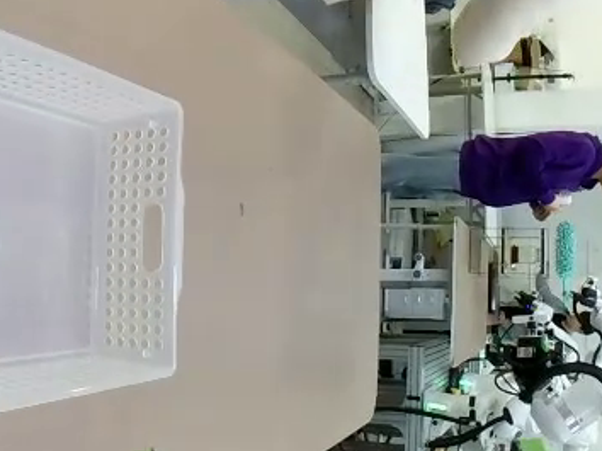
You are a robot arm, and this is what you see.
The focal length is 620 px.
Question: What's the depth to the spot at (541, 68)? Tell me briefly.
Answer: From the viewpoint of this photo, the spot at (541, 68) is 4083 millimetres away.

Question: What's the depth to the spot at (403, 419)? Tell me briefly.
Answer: From the viewpoint of this photo, the spot at (403, 419) is 2271 millimetres away.

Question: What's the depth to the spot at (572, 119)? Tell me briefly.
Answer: From the viewpoint of this photo, the spot at (572, 119) is 4028 millimetres away.

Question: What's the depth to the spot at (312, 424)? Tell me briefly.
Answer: From the viewpoint of this photo, the spot at (312, 424) is 869 millimetres away.

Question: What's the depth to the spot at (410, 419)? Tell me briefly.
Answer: From the viewpoint of this photo, the spot at (410, 419) is 2224 millimetres away.

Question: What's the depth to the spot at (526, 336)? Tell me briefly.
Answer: From the viewpoint of this photo, the spot at (526, 336) is 1156 millimetres away.

